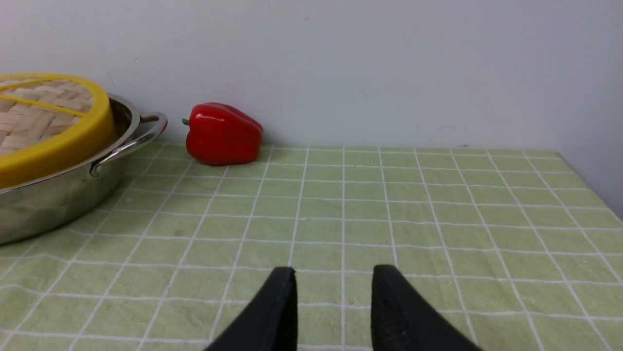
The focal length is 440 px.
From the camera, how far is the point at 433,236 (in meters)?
0.430

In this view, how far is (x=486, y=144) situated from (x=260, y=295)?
0.556 m

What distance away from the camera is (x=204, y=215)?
0.457 meters

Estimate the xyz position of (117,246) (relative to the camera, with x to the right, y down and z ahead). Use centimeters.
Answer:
(-18.9, 5.9, 41.3)

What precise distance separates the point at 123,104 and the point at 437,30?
0.379m

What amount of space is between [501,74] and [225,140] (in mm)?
346

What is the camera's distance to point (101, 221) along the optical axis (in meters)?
0.447

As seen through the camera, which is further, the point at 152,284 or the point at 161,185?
the point at 161,185

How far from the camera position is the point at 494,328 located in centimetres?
33.4

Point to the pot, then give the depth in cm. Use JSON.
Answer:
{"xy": [53, 195], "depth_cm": 39.0}

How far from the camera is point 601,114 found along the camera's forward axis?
56.8cm

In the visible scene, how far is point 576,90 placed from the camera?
55.2 centimetres

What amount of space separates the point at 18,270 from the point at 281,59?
35.0 centimetres

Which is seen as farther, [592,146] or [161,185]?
[592,146]

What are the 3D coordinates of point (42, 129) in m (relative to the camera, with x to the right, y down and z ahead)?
(-0.260, -0.050, 0.415)

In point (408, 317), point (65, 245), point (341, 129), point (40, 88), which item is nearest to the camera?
point (408, 317)

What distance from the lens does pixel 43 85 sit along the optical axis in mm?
485

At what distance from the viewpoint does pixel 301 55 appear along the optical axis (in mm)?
539
